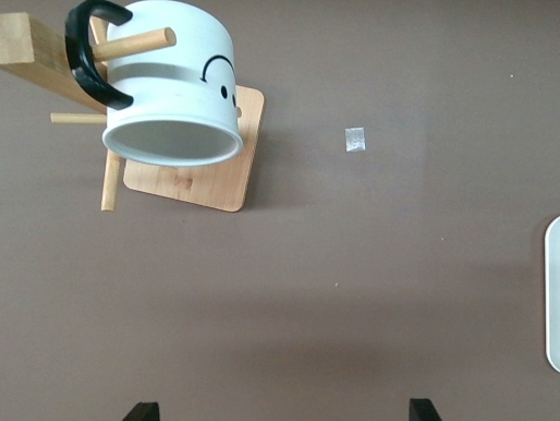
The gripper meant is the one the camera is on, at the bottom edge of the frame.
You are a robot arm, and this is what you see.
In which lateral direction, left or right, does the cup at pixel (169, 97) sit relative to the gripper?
left

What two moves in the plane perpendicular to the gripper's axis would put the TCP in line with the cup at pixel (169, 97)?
left by 81 millimeters, up by 149 millimeters

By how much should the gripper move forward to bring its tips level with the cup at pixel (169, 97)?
113 millimeters

